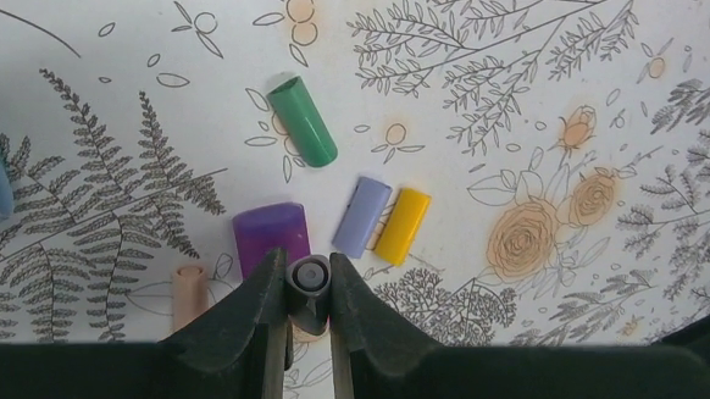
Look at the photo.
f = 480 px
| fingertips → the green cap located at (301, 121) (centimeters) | 4.8 |
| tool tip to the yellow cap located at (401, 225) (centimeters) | 5.6 |
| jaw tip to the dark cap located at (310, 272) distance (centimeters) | 2.6 |
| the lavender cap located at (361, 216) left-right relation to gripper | right |
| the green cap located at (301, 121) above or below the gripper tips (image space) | above |
